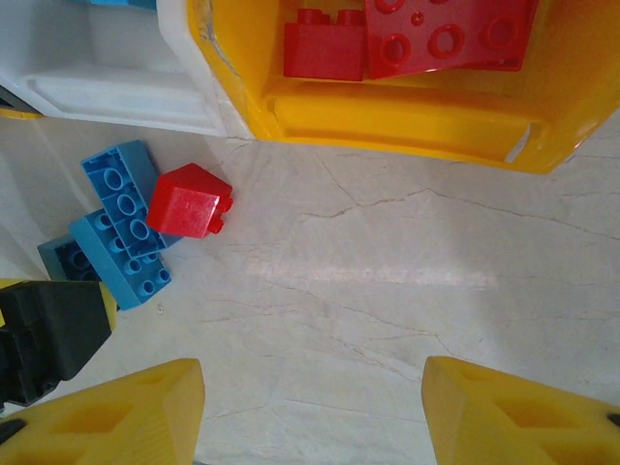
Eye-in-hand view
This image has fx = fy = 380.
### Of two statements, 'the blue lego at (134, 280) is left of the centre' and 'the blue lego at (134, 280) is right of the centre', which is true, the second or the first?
the first

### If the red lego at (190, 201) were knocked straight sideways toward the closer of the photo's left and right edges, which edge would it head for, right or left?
left

